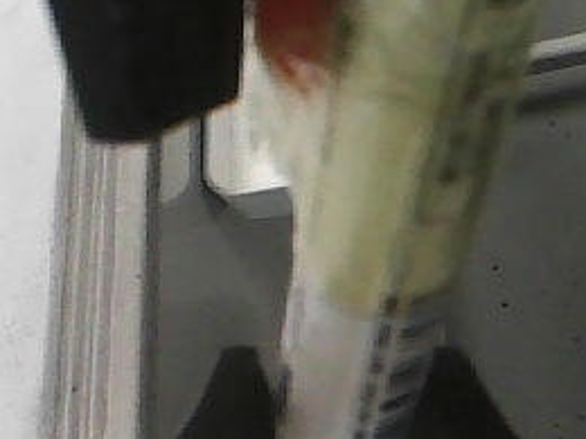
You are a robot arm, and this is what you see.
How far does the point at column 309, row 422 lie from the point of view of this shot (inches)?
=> Roughly 4.3 inches.
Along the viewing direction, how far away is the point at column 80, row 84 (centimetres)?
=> Roughly 8.0 centimetres.
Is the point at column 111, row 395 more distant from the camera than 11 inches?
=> No.
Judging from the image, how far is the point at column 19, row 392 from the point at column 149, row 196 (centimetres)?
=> Roughly 4.5 centimetres.
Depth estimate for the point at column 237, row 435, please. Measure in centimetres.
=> Roughly 9.4 centimetres.
